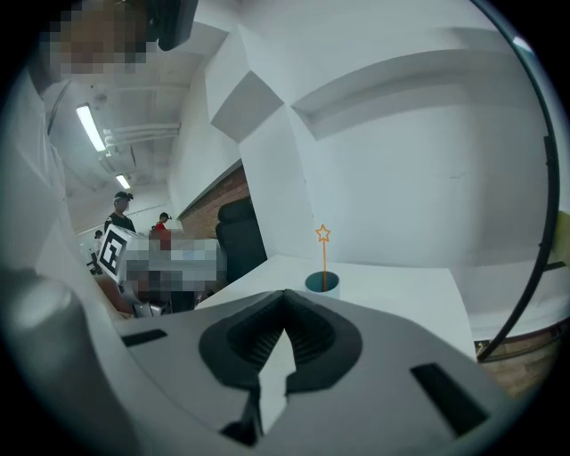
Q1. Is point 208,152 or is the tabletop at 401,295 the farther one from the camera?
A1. Point 208,152 sits farther back.

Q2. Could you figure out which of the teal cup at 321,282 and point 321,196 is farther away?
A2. Looks like point 321,196.

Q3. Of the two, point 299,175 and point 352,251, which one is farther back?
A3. It's point 352,251.

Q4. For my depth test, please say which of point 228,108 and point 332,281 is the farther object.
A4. Point 228,108 is the farther one.

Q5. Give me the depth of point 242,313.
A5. Somewhere near 0.068 m.

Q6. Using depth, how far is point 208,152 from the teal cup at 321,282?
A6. Around 1.477 m.

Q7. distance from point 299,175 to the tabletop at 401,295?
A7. Looks like 0.546 m.

